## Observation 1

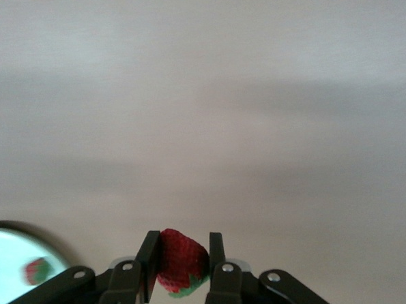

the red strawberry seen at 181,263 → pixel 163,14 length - 233 mm
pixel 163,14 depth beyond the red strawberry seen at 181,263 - 125 mm
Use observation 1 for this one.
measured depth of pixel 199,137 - 297 mm
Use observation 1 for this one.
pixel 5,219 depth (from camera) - 331 mm
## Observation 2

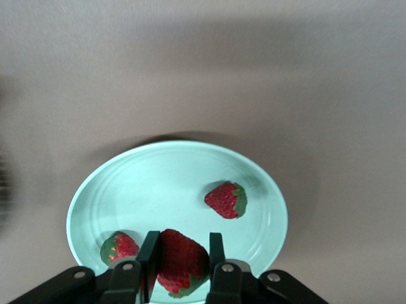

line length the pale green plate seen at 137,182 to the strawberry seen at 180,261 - 113 mm
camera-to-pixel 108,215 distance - 249 mm
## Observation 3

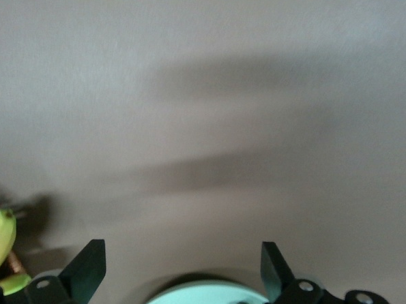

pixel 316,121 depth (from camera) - 253 mm
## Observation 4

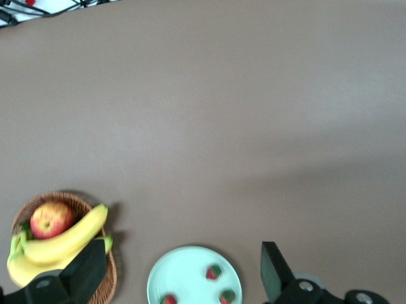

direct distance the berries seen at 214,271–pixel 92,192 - 309 mm
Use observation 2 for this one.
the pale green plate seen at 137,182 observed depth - 236 mm
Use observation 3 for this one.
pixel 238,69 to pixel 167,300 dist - 260 mm
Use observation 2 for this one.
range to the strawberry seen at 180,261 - 138 mm
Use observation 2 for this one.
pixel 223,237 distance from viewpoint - 273 mm
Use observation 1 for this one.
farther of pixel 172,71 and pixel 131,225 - Pixel 131,225
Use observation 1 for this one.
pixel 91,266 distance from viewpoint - 350 mm
